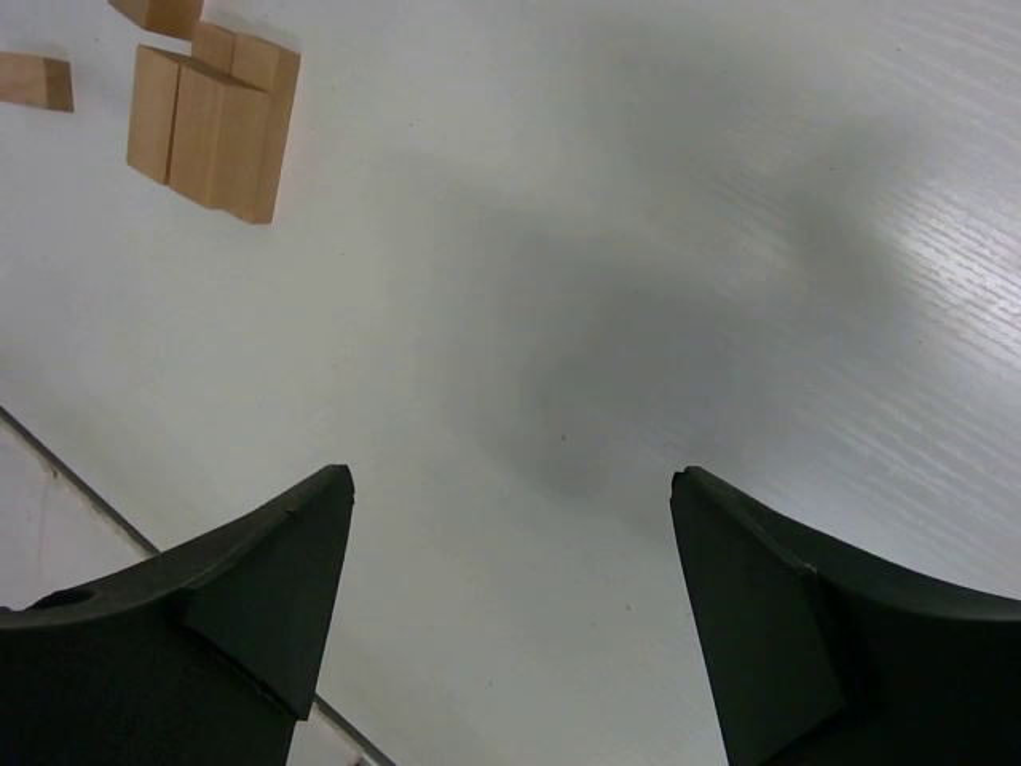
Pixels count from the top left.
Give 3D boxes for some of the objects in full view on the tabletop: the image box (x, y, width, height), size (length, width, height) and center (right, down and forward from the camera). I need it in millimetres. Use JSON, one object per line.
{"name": "wooden block", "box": [169, 65, 101, 144], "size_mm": [51, 26, 37], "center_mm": [-117, -104, 269]}

